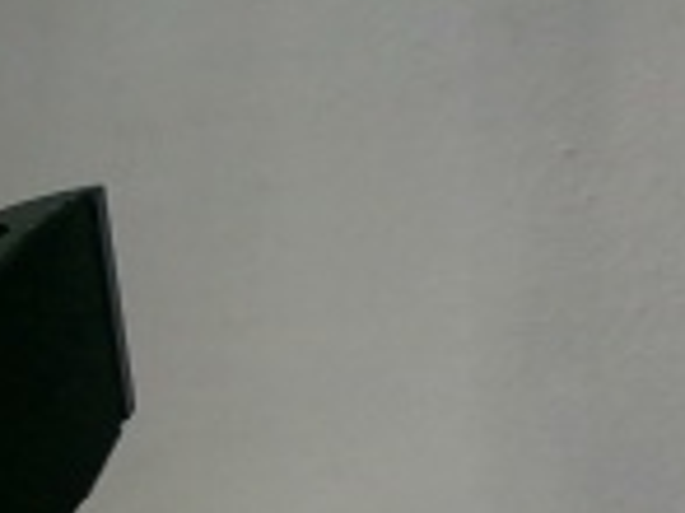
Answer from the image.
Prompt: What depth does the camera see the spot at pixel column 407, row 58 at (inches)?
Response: The camera is 8.9 inches from the spot at pixel column 407, row 58.

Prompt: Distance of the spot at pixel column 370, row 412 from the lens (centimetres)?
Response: It's about 25.0 centimetres away.

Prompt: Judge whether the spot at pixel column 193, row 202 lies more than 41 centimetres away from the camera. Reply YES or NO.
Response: NO

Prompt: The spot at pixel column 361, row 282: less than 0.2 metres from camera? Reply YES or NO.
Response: NO

